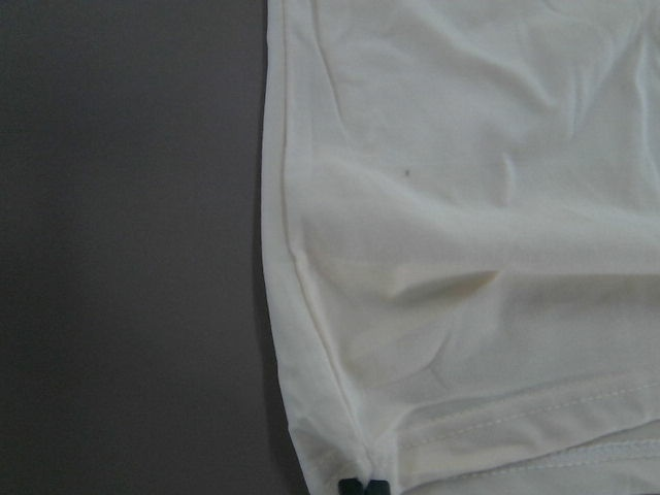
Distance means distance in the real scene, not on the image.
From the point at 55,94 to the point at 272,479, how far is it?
0.163 metres

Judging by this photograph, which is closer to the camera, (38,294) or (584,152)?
(38,294)

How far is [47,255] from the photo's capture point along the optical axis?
0.173 metres

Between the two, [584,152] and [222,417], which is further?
[584,152]

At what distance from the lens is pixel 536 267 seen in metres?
0.186

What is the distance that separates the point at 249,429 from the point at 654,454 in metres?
0.161

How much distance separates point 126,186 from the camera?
178 millimetres

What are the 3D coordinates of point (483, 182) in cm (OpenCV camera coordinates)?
(6.1, -2.7, 19.1)

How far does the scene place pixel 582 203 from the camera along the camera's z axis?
0.194m

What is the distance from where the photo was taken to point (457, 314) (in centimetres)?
18.4

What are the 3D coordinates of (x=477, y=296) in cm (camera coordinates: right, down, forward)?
(5.7, 1.8, 18.5)

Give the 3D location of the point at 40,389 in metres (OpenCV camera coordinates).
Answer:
(-0.101, 0.048, 0.167)

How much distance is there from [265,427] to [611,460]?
0.136 m

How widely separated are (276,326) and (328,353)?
0.070 ft

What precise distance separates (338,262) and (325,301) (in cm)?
1.6

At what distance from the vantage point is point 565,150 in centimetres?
19.6

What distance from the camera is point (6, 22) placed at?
0.597ft

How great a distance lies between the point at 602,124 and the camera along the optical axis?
7.83 inches

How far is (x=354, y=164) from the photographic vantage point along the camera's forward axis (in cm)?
18.7

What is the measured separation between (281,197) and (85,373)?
0.094 metres
